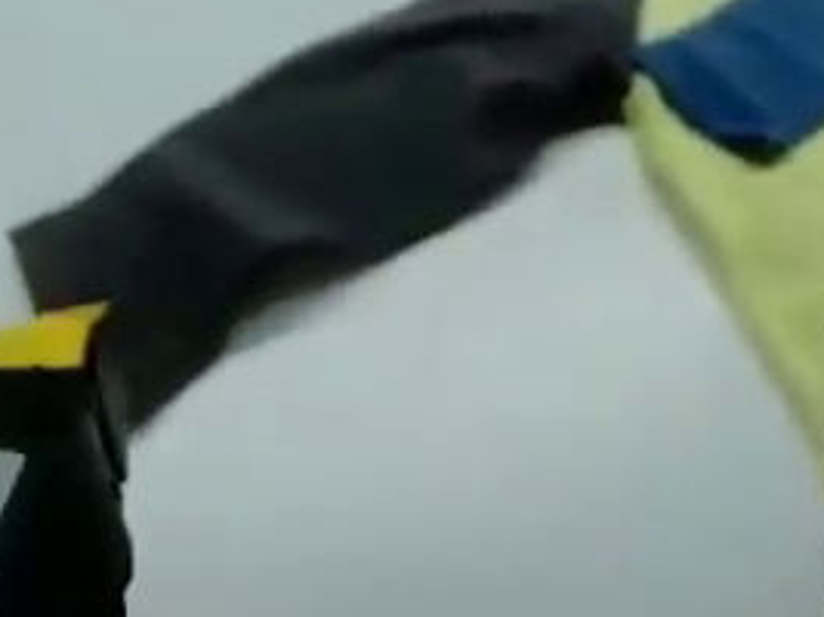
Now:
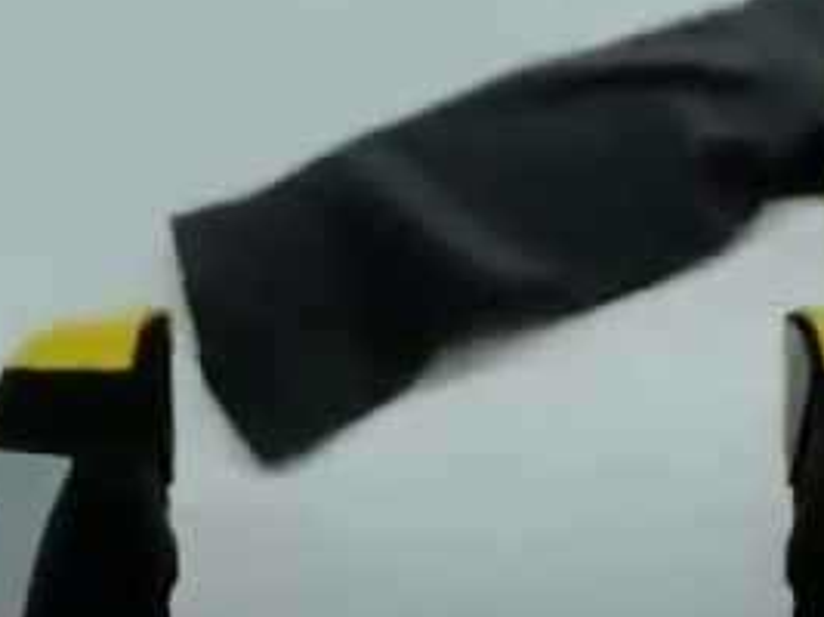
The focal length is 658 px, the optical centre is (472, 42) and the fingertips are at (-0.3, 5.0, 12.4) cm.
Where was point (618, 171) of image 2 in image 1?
[401, 129]
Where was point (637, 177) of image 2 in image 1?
[420, 132]
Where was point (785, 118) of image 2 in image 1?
[568, 55]
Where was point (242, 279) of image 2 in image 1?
[76, 280]
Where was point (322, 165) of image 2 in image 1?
[138, 163]
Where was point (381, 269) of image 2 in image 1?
[189, 256]
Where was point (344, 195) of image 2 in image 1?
[157, 190]
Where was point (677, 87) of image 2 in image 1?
[459, 40]
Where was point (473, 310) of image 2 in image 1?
[257, 278]
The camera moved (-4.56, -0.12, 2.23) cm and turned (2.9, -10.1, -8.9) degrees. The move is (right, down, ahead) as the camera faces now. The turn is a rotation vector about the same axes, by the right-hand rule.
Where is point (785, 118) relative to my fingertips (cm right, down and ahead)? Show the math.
Same point in image 1: (568, 55)
Lens distortion: too large to triangulate
Estimated depth ≈ 28.3 cm
Right of the camera ≈ 14.7 cm
Down from the camera ≈ 3.6 cm
From the fingertips = (right, down, depth) - fingertips = (14.7, 3.6, 28.3) - (-0.3, 5.0, 12.4) = (15.0, -1.4, 15.9) cm
Would the fingertips close on that exact spot? no
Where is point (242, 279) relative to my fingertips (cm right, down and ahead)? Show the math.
Same point in image 1: (76, 280)
Lens distortion: too large to triangulate
Estimated depth ≈ 19.5 cm
Right of the camera ≈ -7.5 cm
Down from the camera ≈ 7.7 cm
From the fingertips = (right, down, depth) - fingertips = (-7.5, 7.7, 19.5) - (-0.3, 5.0, 12.4) = (-7.2, 2.7, 7.1) cm
Would the fingertips close on that exact spot? no
